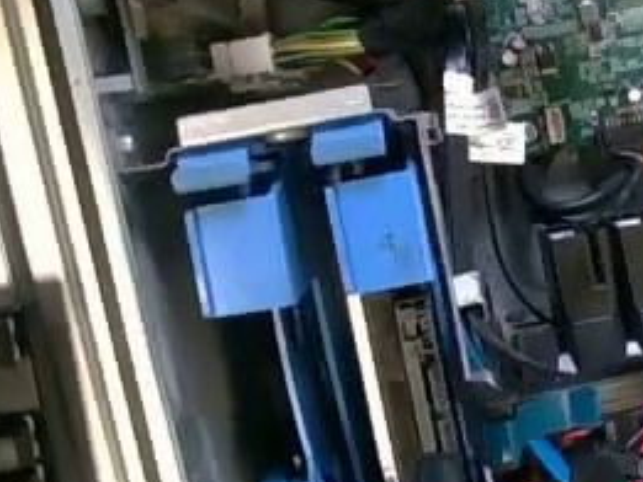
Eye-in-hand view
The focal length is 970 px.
i need the depth for the point at (18, 158)
Reply in plain English. From the lens, the point at (18, 158) is about 396 millimeters away.
Which is nearer to the camera, would you say: the point at (518, 178) or the point at (543, 242)? Reply in plain English. When the point at (518, 178) and the point at (543, 242) are compared by distance to the camera, the closer is the point at (543, 242).
Am I right that the point at (272, 229) is closer to the camera than the point at (619, 185), or not? yes
I'd like the distance from the camera to the point at (348, 365). Reply in plain English. From the viewpoint of this photo, the point at (348, 365) is 273 millimeters away.
distance camera the point at (139, 185)
Reply in plain English. Seen from the camera, the point at (139, 185) lies at a depth of 225 millimeters.
